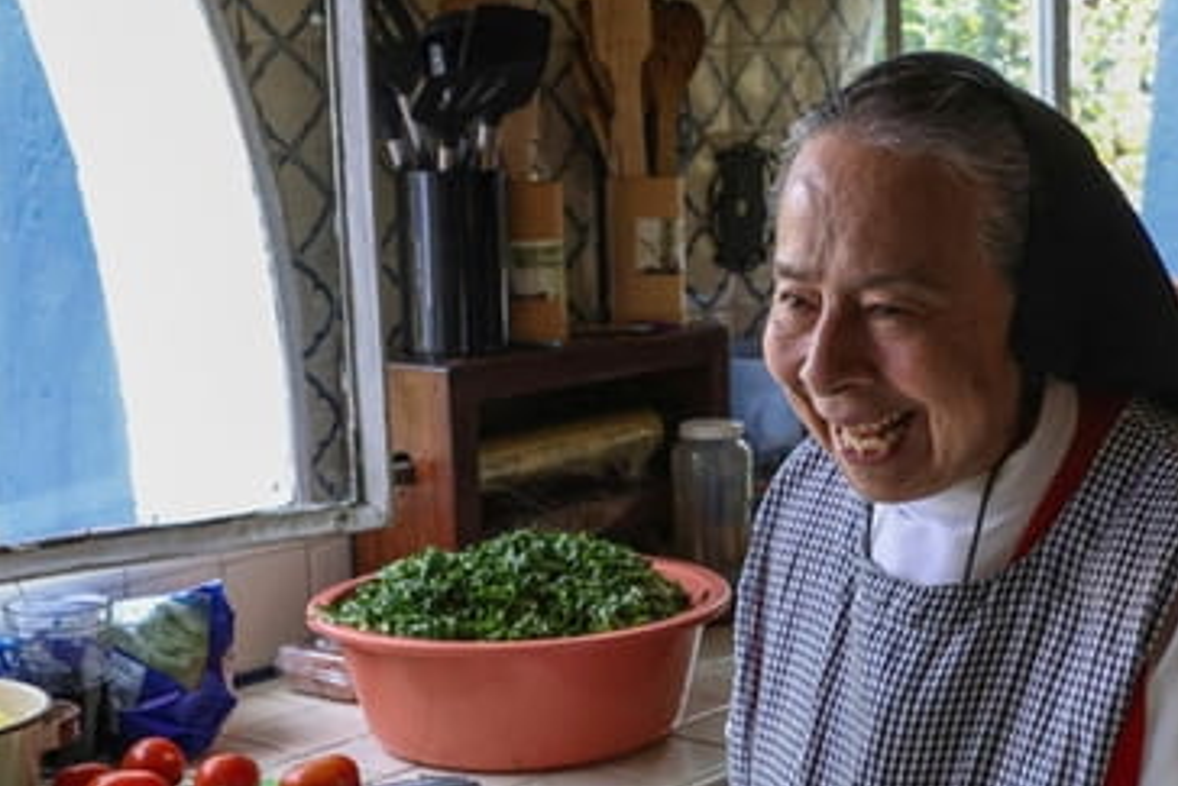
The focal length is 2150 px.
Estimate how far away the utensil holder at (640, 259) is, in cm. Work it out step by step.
Opposite edges: (645, 174), (645, 324)
Real span ≈ 19.4 cm
Span in the image = 324 − 174 = 150 px
Depth = focal length × real span / span in the image = 2150 × 19.4 / 150 = 278.1 cm
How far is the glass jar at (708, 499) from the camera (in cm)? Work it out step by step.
Opposite edges: (723, 416), (723, 576)
Real span ≈ 20.5 cm
Span in the image = 576 − 416 = 160 px
Depth = focal length × real span / span in the image = 2150 × 20.5 / 160 = 275.5 cm
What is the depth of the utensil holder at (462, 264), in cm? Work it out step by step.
Opposite edges: (454, 169), (459, 358)
Real span ≈ 21.7 cm
Span in the image = √((459 − 454)² + (358 − 169)²) = 189 px
Depth = focal length × real span / span in the image = 2150 × 21.7 / 189 = 246.9 cm
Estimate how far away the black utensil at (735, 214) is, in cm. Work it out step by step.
Opposite edges: (741, 140), (737, 274)
Real span ≈ 18.9 cm
Span in the image = √((741 − 737)² + (274 − 140)²) = 134 px
Depth = focal length × real span / span in the image = 2150 × 18.9 / 134 = 303.2 cm
